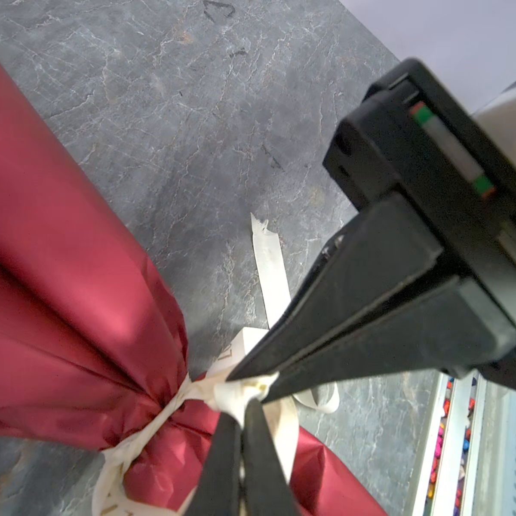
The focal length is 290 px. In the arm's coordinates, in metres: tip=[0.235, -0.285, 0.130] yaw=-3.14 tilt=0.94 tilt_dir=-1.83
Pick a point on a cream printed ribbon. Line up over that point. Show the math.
Cream printed ribbon: pixel (220, 392)
Where the gripper would land: (192, 412)
Gap right in the image ≈ -0.006 m (measured in the arm's xy plane; from this camera angle, the point appears right of the landing spot)
Gap up in the image ≈ 0.008 m
Image right, in the arm's axes = (cos(yaw), sin(yaw)) = (cos(-3.14), sin(-3.14)) = (-1.000, -0.002)
Image up, in the arm's axes = (-sin(yaw), cos(yaw)) = (0.002, -1.000)
Move = gap right · image right + gap up · image up = -0.006 · (-1.000, -0.002) + 0.008 · (0.002, -1.000) = (0.006, -0.008) m
Goal = tip + move = (0.235, -0.285) + (0.006, -0.008) = (0.241, -0.293) m
Distance to move = √(0.006² + (-0.008)²) = 0.010 m
Lined up already (within 0.02 m)? 0.010 < 0.02, so yes
